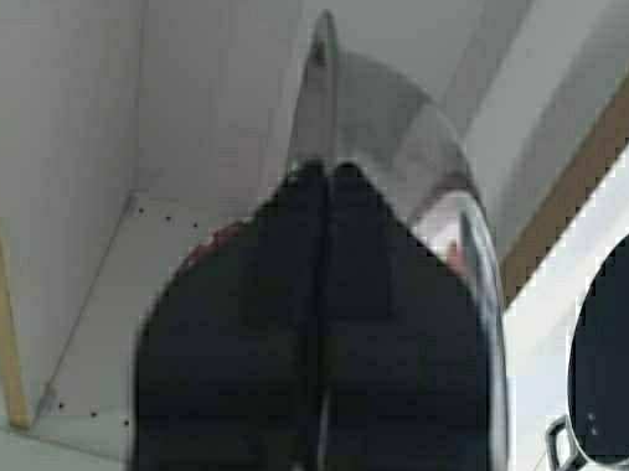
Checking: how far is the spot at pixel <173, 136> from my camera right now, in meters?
From the viewpoint of this photo, the spot at pixel <173, 136> is 0.781 meters away.
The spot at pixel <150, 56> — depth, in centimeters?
The depth of the spot at pixel <150, 56> is 71.1 centimeters.
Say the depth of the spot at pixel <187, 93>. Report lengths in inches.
From the lens, the spot at pixel <187, 93> is about 29.0 inches away.
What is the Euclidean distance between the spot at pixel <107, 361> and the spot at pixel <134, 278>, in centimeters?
From the spot at pixel <107, 361> to the spot at pixel <134, 278> it is 9.2 centimeters.
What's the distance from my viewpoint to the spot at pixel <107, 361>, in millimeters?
The range from the camera to the spot at pixel <107, 361> is 727 millimeters.
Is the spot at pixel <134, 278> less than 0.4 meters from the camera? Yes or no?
No.
